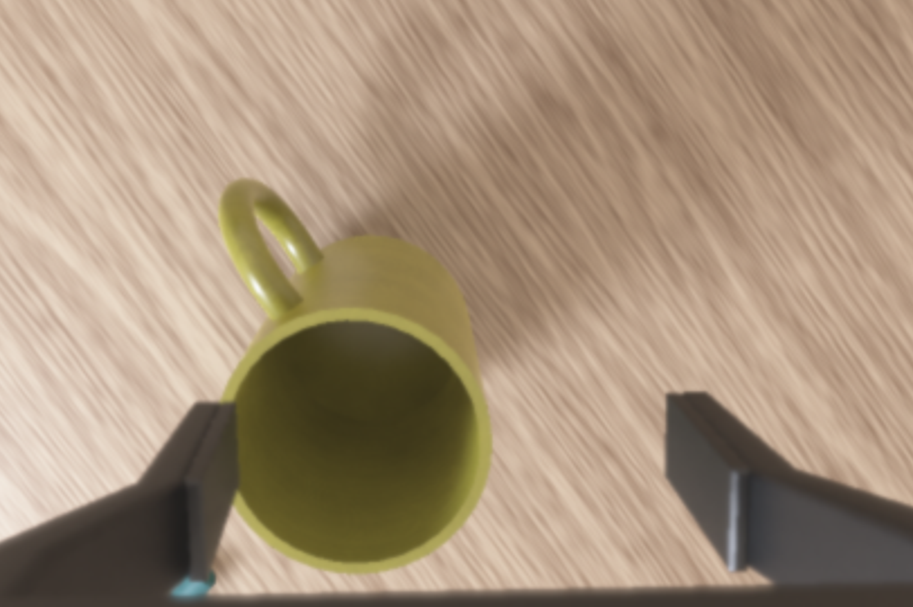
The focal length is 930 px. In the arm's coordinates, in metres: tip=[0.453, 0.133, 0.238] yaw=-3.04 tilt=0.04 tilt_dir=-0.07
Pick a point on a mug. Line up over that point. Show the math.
Mug: at (351, 394)
Spot straight below the gripper: (433, 242)
Error right in the picture ~ -0.031 m
Error up in the picture ~ -0.054 m
Picture right, in the arm's axes = (cos(yaw), sin(yaw)) = (cos(-3.04), sin(-3.04)) = (-0.995, -0.101)
Picture up, in the arm's axes = (-sin(yaw), cos(yaw)) = (0.101, -0.995)
Move = error right * picture right + error up * picture up = -0.031 * (-0.995, -0.101) + (-0.054) * (0.101, -0.995) = (0.025, 0.057) m
New position = tip + move = (0.453, 0.133) + (0.025, 0.057) = (0.478, 0.190) m
Length of the move = sqrt(0.025**2 + 0.057**2) = 0.062 m
Lined up before moving (within 0.02 m)? 0.062 >= 0.02, so no
